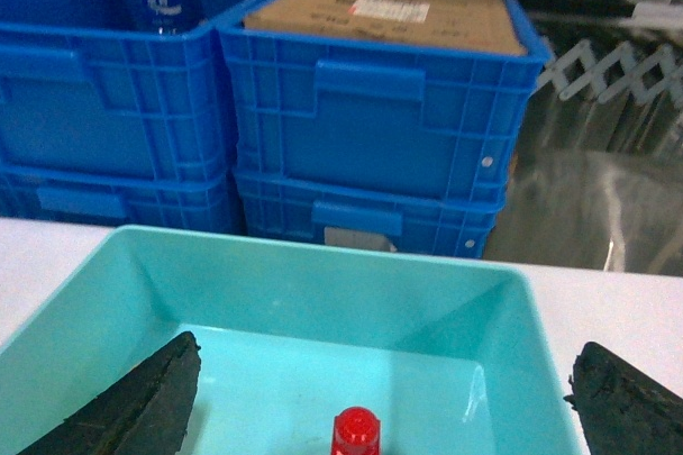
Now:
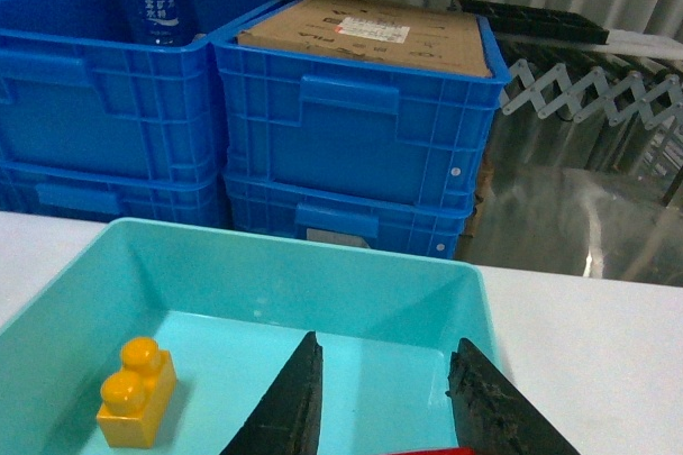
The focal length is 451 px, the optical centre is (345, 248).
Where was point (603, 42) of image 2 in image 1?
[629, 15]
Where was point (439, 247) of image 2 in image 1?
[469, 244]
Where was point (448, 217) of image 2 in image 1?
[479, 211]
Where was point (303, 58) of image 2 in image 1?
[317, 42]
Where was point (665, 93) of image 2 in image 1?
out of view
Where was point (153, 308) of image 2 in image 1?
[162, 321]
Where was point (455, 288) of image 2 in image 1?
[499, 294]
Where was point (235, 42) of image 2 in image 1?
[241, 26]
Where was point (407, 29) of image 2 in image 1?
[426, 7]
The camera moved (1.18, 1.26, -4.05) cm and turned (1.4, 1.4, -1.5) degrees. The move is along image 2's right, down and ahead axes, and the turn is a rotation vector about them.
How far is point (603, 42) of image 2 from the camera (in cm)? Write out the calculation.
Same point in image 1: (629, 15)
Lens distortion: small
Without the rotation = (629, 15) rotated by (-1.4, -1.4, 1.5) degrees = (616, 39)
Shift in x = 616 - 603 = 13 px
Pixels from centre = 616 - 345 = 271 px
Depth = (focal length * move right - pixels from centre * move ahead) / shift = (451 * 1.18 - 271 * (-4.05)) / 13 = (532.18 - (-1097.55)) / 13 = 1629.73 / 13 = 125.4 cm
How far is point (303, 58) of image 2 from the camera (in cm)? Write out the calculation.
Same point in image 1: (317, 42)
Lens distortion: small
Without the rotation = (317, 42) rotated by (-1.4, -1.4, 1.5) degrees = (311, 54)
Shift in x = 311 - 303 = 8 px, too small to triangulate
Estimated depth: about 46.7 cm
